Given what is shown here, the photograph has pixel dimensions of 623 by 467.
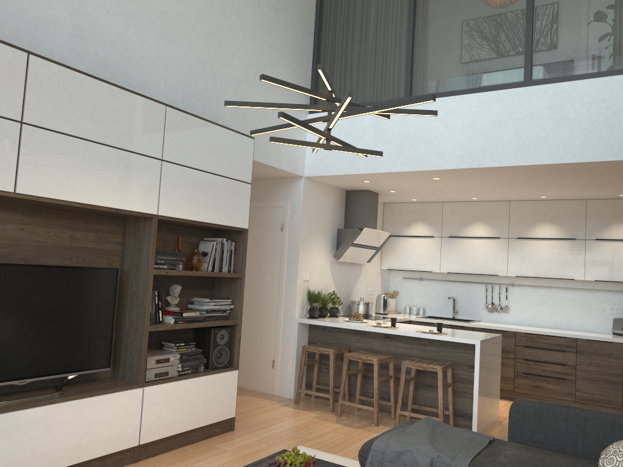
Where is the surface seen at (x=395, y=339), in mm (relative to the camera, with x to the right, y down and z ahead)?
(842, 1069, 5430)

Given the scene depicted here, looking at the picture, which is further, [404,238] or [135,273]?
[404,238]

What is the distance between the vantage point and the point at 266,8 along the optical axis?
5.34 m

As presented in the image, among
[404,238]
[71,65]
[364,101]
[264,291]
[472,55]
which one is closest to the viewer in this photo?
[71,65]

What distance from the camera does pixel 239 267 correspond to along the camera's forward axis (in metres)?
4.60

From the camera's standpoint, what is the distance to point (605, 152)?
437 centimetres

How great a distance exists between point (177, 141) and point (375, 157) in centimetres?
227

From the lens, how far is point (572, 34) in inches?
182

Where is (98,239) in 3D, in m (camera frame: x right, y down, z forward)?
(-1.48, 0.04, 3.74)

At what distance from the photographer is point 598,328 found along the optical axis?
6.39 m

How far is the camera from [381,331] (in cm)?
528

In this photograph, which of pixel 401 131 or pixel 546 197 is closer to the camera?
pixel 401 131

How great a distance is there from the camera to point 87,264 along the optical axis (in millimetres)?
3676

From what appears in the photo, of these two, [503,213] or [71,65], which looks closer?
[71,65]

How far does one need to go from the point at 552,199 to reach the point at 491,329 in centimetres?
172

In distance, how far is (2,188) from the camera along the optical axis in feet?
9.42

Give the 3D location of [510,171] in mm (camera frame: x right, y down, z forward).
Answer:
(1845, -574, 5011)

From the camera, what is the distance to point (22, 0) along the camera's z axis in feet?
10.8

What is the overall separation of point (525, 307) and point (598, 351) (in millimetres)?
1121

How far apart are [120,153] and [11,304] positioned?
1115 millimetres

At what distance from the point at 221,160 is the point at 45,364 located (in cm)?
194

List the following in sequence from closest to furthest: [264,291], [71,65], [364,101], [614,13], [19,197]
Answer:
1. [19,197]
2. [71,65]
3. [614,13]
4. [364,101]
5. [264,291]

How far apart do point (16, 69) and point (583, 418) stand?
3.74 m
